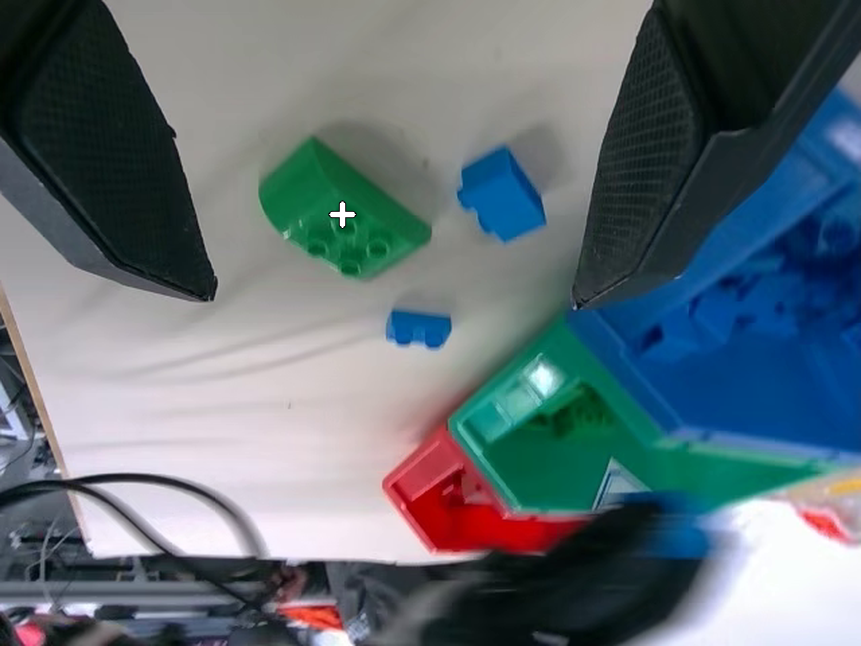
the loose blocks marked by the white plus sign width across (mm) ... 35
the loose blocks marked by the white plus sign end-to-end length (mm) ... 57
